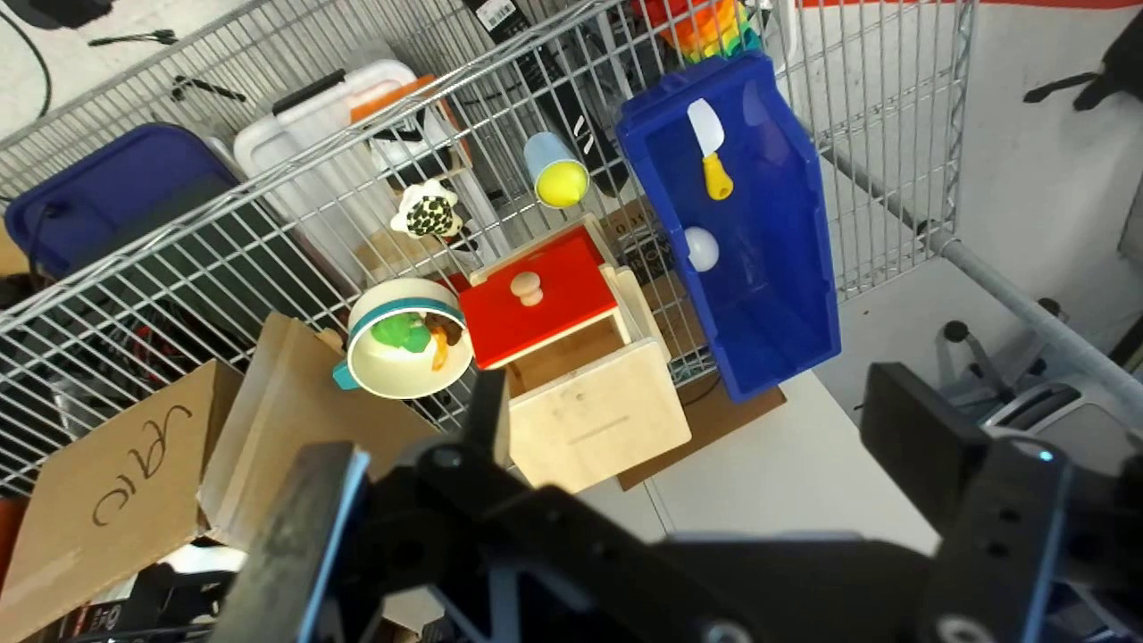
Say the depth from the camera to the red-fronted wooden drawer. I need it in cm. 49.3cm
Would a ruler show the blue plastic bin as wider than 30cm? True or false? false
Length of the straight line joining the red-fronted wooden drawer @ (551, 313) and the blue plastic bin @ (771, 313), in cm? 36.9cm
